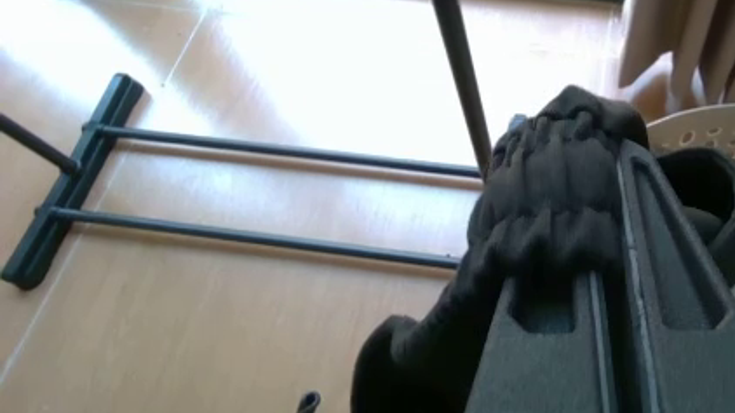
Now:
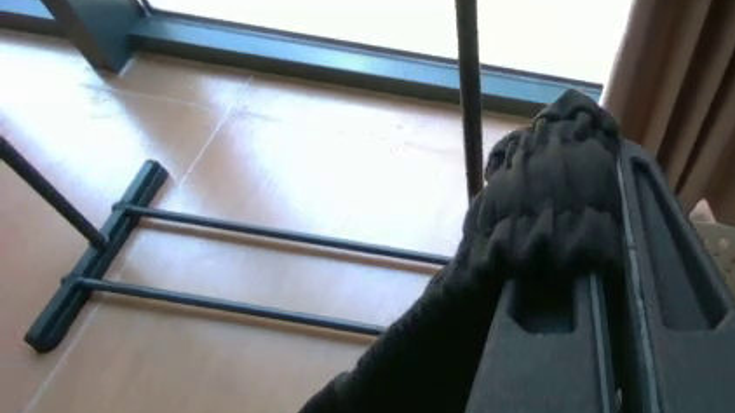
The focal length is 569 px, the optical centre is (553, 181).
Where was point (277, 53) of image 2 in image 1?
out of view
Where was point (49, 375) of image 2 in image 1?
[35, 314]
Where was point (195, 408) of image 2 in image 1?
[191, 346]
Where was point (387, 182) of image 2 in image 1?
[388, 82]
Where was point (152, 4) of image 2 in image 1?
out of view
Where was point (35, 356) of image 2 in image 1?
[18, 294]
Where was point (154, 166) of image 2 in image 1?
[124, 80]
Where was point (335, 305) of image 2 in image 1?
[336, 227]
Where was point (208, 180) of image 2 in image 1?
[190, 93]
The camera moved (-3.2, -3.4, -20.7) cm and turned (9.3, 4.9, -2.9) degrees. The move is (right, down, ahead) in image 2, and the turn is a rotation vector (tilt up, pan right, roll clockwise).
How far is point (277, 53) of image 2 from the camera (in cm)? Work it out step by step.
Same point in image 1: out of view, so can't triangulate
Estimated depth: about 145.8 cm
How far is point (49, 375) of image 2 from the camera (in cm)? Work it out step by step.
Same point in image 1: (35, 314)
Lens distortion: small
With the camera's turn undone = (35, 314) rotated by (-9.3, -4.9, 2.9) degrees = (-103, 401)
Parallax in x = -103 - 49 = -152 px
Pixels from centre = -103 - 553 = -656 px
Depth = (focal length * move right - pixels from centre * move ahead) / parallax = (569 * (-3.2) - (-656) * (-20.7)) / (-152) = (-1820.8 - 13579.2) / (-152) = -15400 / (-152) = 101.3 cm
